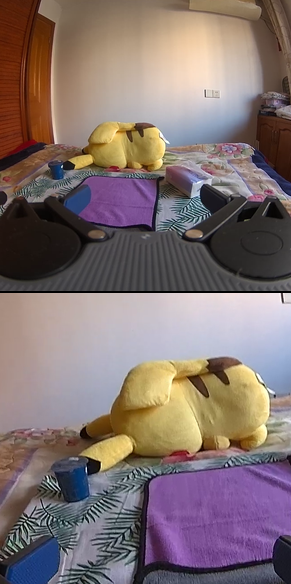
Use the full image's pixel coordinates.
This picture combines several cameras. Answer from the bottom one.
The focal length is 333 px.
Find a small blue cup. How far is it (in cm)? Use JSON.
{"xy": [72, 481], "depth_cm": 55.7}
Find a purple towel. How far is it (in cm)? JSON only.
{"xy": [232, 514], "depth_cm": 47.5}
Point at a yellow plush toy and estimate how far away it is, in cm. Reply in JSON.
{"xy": [192, 416], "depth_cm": 75.2}
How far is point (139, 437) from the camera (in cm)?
73.4
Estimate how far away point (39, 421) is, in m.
1.824
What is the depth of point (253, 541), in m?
0.409
